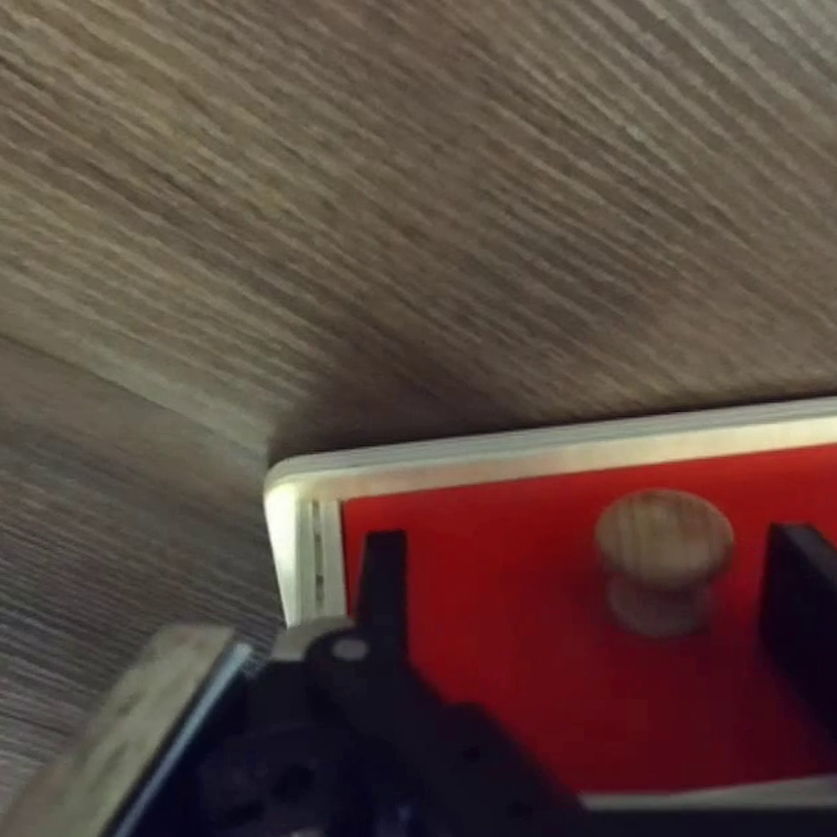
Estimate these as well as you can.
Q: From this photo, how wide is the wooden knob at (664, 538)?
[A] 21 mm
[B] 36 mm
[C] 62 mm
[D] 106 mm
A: A
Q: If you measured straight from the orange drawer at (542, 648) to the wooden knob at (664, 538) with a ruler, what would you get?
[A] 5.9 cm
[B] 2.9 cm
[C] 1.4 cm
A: B
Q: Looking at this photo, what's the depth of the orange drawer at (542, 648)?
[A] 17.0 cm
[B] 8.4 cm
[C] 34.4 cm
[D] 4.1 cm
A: A
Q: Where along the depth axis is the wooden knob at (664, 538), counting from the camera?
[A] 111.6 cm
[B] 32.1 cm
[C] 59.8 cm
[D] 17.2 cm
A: D
